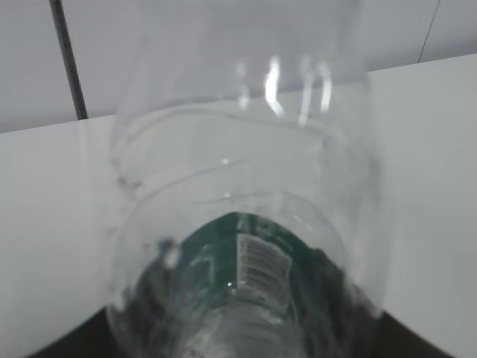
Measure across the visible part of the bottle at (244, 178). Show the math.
Real span: about 18.2 cm
Edge pixels: (117, 178), (381, 178)
Apparent span = 381 - 117 = 264 px
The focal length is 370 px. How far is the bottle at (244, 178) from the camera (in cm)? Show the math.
Distance from the camera = focal length * real span / apparent span = 370 * 18.2 / 264 = 25.5 cm
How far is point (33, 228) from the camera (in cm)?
20.7
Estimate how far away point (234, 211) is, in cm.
22.7
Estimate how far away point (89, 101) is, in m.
0.301
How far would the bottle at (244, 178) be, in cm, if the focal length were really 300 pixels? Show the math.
Distance from the camera = focal length * real span / apparent span = 300 * 18.2 / 264 = 20.7 cm
